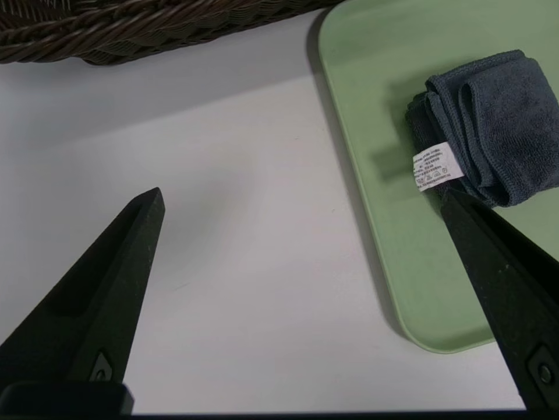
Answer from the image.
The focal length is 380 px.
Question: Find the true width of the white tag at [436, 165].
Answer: Roughly 3.0 cm

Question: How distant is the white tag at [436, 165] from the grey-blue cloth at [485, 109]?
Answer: Roughly 4.5 cm

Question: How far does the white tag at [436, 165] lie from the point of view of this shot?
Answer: Roughly 24.8 cm

